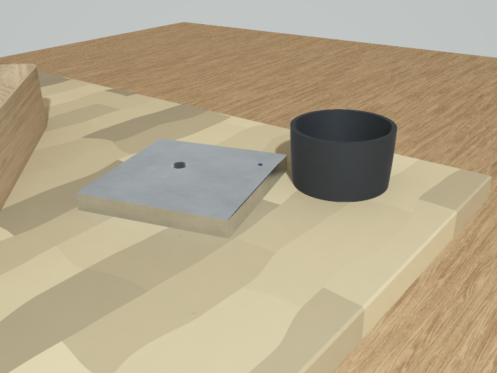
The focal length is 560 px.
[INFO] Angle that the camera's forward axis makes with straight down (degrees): 65°
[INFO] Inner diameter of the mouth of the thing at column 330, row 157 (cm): 9.5 cm
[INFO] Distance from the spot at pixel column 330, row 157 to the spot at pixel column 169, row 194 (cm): 15.1 cm
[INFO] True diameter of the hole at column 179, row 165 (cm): 1.7 cm
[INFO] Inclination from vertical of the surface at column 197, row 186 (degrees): 90°
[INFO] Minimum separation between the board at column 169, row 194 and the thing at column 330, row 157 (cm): 1.0 cm
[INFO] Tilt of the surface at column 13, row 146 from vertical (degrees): 0°
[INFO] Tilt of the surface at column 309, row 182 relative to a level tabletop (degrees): 86°
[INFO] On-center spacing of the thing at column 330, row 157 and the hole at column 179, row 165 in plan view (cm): 16.4 cm
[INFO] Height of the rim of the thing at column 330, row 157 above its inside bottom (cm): 5.8 cm
